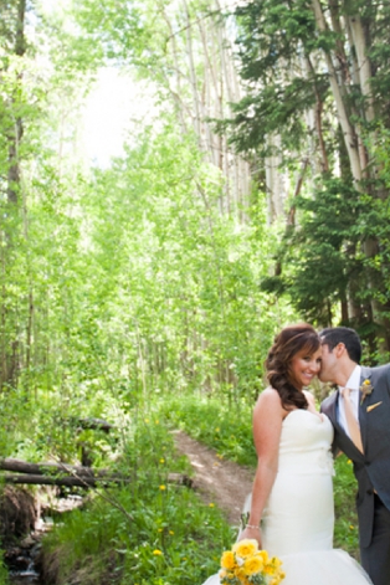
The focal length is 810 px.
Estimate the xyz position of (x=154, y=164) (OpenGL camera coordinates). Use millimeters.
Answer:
(-899, 2860, -18002)

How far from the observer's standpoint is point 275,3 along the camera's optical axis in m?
11.4

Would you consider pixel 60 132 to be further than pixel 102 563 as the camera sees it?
Yes

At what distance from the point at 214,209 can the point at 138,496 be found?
11.4m

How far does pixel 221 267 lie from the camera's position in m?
14.1

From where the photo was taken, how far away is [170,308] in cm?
1543

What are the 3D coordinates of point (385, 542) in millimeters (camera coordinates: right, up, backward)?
(852, -1110, -3726)

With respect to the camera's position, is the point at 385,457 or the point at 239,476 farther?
the point at 239,476

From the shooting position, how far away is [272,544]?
148 inches

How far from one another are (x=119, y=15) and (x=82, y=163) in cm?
604

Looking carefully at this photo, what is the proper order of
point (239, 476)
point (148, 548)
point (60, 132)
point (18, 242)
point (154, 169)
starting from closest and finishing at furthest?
point (148, 548) < point (239, 476) < point (18, 242) < point (154, 169) < point (60, 132)

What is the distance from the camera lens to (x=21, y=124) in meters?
17.0

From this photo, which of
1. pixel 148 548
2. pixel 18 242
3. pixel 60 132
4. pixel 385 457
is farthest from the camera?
pixel 60 132

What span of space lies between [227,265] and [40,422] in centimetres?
594

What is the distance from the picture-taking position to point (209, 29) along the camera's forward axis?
2123 cm

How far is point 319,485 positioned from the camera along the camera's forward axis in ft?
12.3

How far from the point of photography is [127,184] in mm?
21106

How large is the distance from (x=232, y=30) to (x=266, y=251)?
331 inches

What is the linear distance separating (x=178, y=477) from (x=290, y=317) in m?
6.22

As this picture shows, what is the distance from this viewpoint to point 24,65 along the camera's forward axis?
12.3 metres

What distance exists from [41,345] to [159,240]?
10.3ft

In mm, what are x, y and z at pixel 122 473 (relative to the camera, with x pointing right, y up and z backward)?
(-688, -1706, -7851)

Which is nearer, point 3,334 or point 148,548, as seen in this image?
point 148,548
